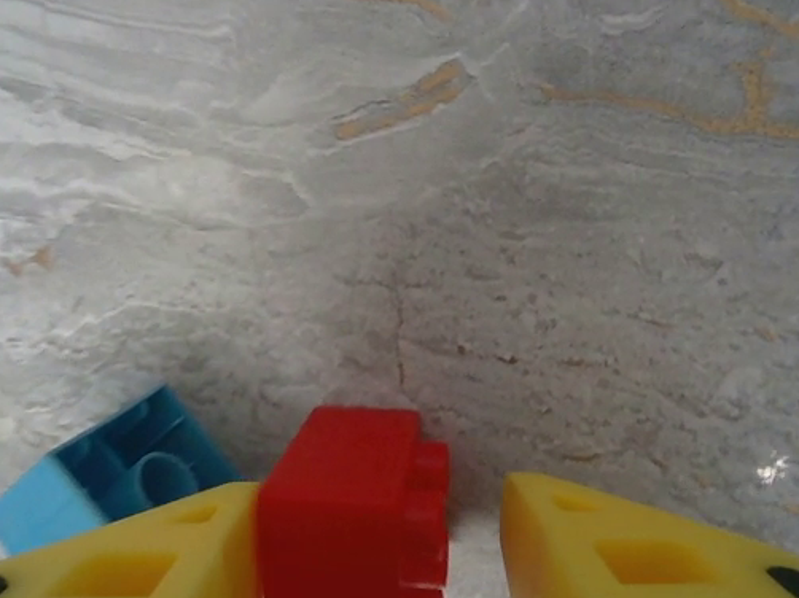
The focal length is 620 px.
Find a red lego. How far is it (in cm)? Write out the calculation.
Position in the image: (350, 525)
Opposite edges: (257, 529), (448, 529)
Apparent size = 448 − 257 = 191 px
Actual size ≈ 2.6 cm
Depth = focal length × actual size ÷ apparent size = 620 × 2.6 ÷ 191 = 8.4 cm
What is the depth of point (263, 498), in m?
0.08
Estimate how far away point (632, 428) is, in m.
0.10
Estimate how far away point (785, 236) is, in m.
0.09
